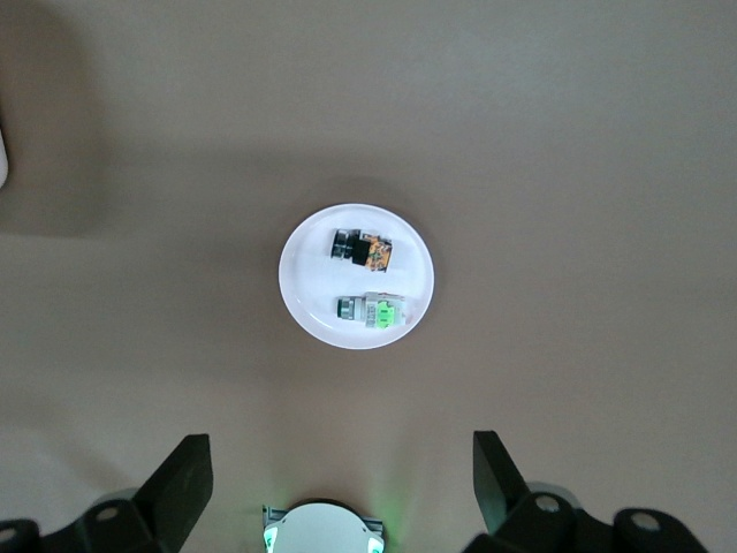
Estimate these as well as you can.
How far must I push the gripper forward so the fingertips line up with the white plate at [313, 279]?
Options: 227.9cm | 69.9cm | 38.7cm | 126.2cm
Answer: 38.7cm
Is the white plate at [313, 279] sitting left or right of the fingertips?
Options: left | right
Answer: left
